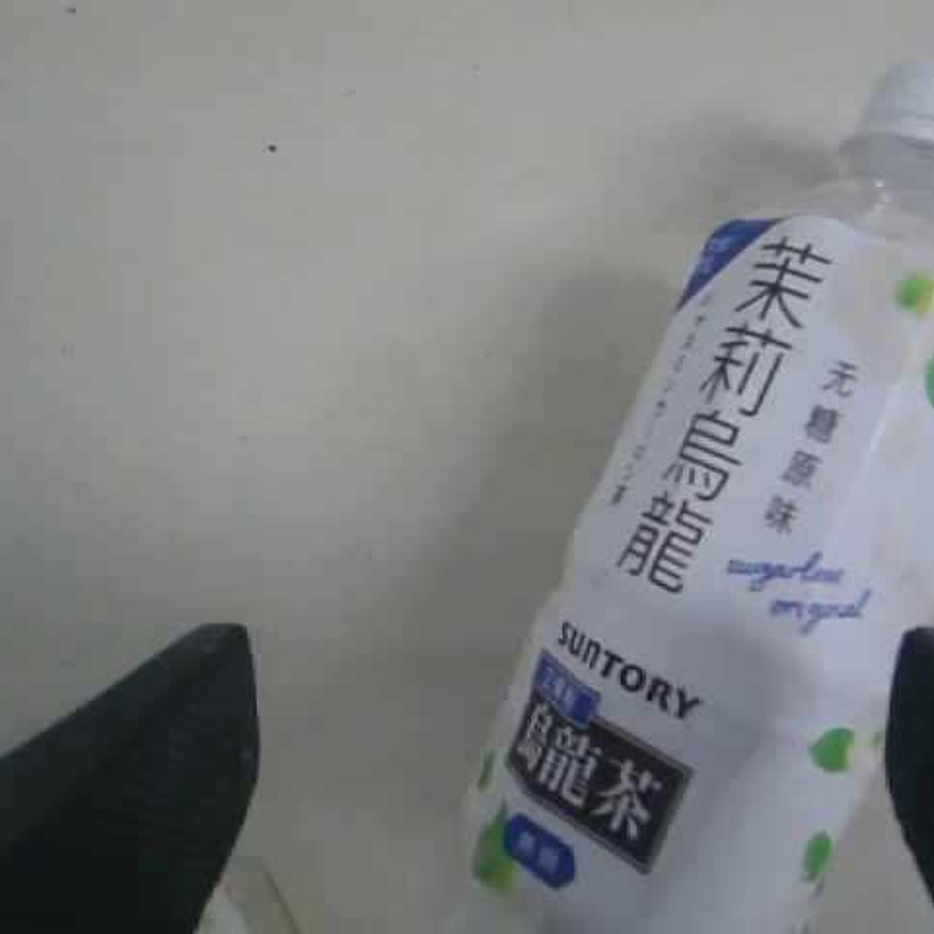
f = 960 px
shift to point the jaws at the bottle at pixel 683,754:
right 1.8 cm, then down 2.5 cm
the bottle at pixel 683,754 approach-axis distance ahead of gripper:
1.7 cm
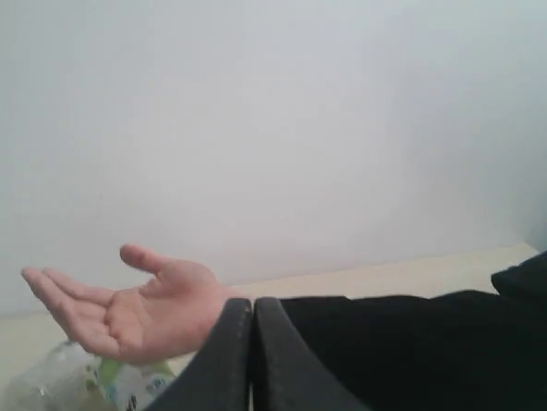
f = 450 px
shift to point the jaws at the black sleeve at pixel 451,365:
right 11.7 cm, then down 10.6 cm
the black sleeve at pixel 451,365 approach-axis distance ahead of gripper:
11.2 cm
